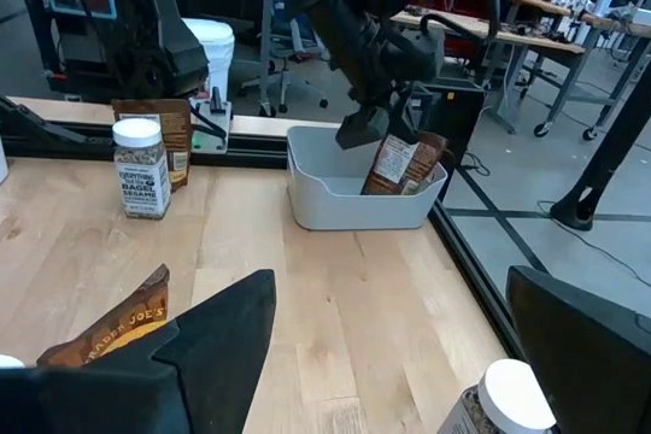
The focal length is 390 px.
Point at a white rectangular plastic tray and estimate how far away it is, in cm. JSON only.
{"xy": [329, 169], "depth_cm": 58.4}
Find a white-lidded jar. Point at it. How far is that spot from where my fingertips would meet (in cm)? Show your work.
Where the fingertips would meet: at (390, 284), depth ≈ 10.9 cm
White-lidded jar: at (139, 150), depth ≈ 40.0 cm
Ahead = object depth − fingertip depth = 40.0 − 10.9 = 29.1 cm
Right of the fingertips ≈ -23.0 cm
Down from the fingertips ≈ -8.9 cm
Total distance = √(ahead² + right² + down²) = √(29.1² + (-23.0)² + (-8.9)²) = 38.1 cm
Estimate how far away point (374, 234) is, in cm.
50.5
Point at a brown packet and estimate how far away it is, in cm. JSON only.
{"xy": [136, 317], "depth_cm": 23.1}
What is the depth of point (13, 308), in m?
0.33
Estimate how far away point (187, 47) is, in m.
0.48
